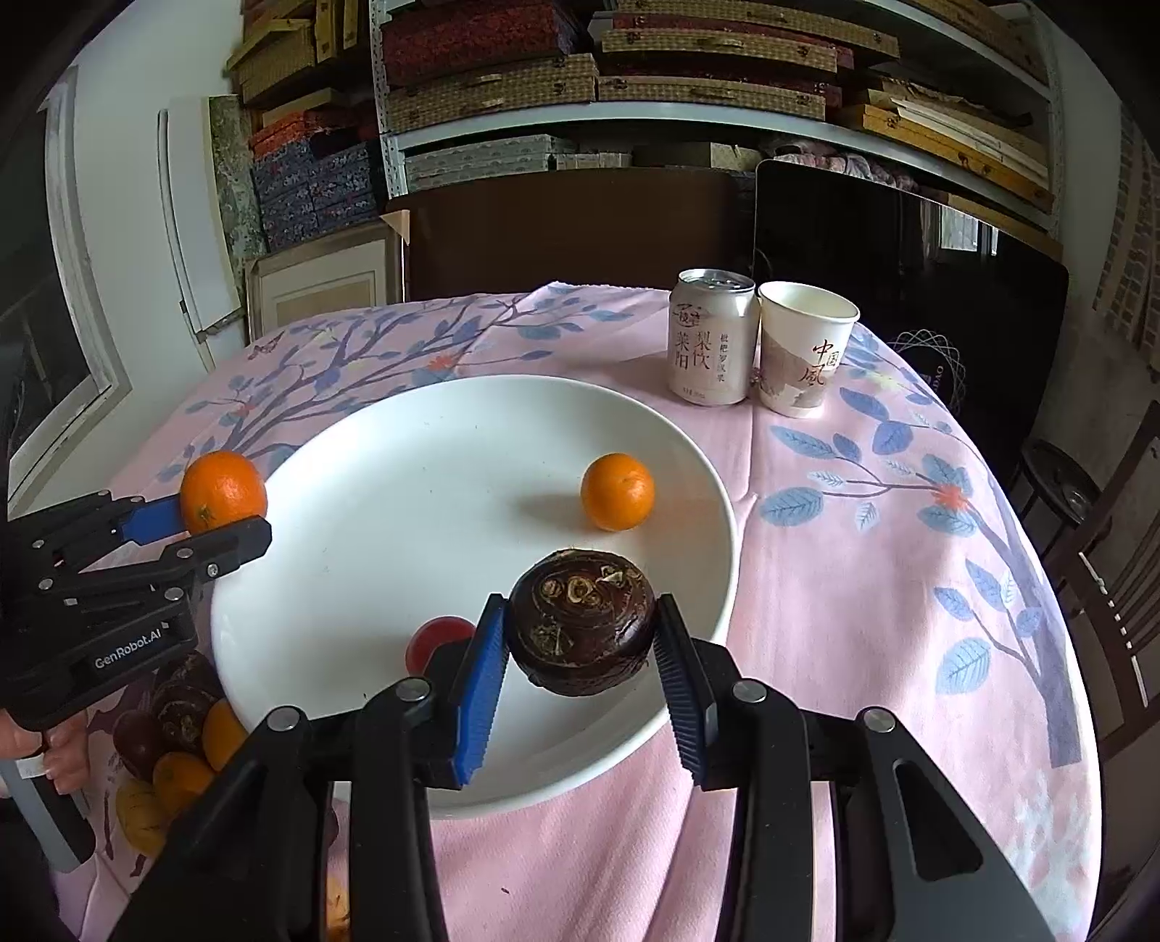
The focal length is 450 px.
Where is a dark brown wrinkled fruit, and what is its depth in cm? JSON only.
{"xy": [578, 629], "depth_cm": 10.6}
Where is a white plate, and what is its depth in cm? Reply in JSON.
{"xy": [425, 501], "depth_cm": 24.3}
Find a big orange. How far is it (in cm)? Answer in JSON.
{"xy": [223, 488], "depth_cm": 13.9}
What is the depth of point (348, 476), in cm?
25.0
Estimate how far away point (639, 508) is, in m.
0.21
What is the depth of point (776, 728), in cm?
6.2
